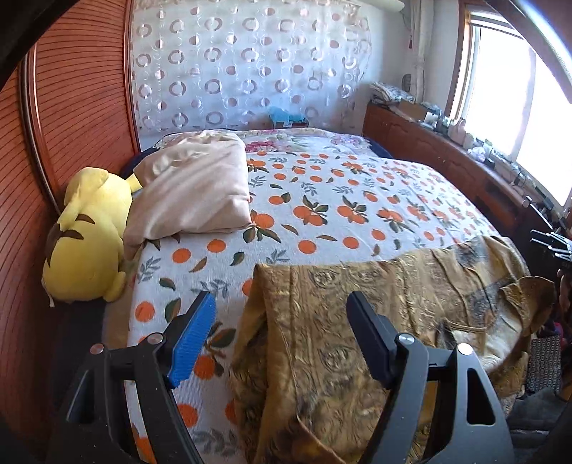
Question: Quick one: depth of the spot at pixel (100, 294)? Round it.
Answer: 35 cm

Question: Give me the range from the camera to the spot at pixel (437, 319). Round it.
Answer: 16 cm

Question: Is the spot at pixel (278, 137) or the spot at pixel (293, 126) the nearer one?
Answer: The spot at pixel (278, 137)

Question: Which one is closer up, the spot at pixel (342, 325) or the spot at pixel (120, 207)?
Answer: The spot at pixel (342, 325)

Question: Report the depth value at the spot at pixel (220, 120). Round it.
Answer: 174 cm

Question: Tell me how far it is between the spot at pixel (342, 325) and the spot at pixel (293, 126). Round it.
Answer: 192 cm

